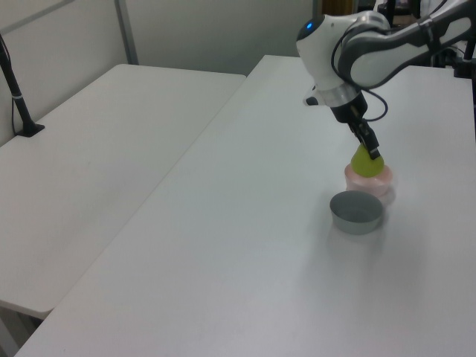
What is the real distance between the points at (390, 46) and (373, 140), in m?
0.26
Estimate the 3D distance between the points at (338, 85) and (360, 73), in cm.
12.4
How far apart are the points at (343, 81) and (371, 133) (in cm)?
13.6
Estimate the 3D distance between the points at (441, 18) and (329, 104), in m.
0.28
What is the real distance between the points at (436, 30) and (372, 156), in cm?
35.2
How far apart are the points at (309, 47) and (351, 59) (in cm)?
11.2
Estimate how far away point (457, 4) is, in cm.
74.8
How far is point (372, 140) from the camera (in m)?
1.00
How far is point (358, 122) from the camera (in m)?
0.99
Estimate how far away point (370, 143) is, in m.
1.00
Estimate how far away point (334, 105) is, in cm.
97.0
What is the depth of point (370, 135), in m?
0.98
